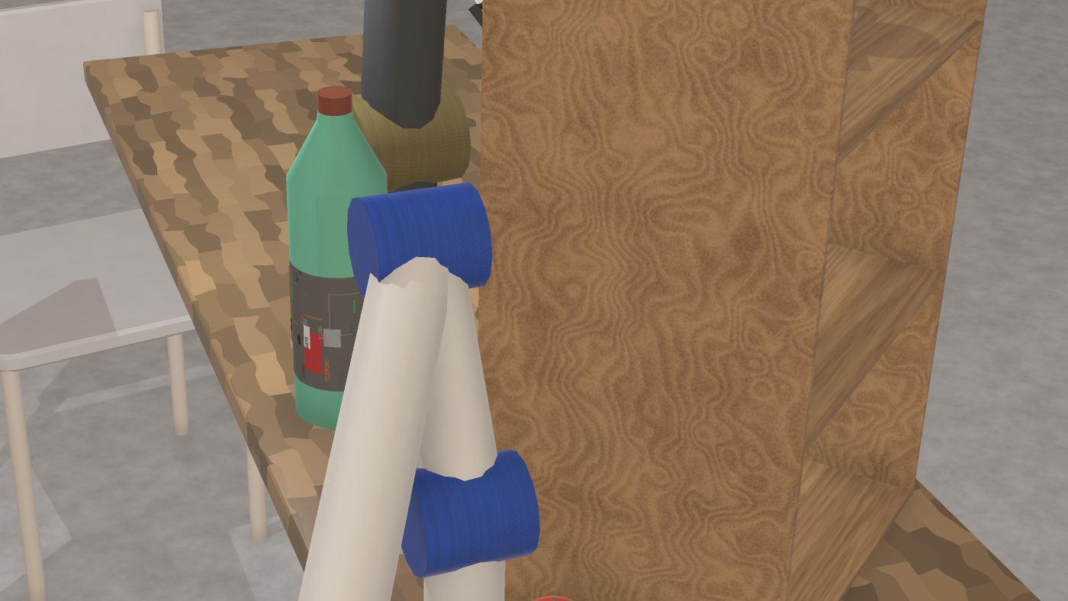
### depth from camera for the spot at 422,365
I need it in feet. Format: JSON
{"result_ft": 3.7}

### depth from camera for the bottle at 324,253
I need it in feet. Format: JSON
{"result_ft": 5.1}

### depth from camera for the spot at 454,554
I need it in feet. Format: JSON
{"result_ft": 3.8}

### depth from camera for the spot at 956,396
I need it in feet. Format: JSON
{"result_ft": 11.6}

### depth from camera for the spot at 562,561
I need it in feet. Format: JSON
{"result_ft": 4.5}

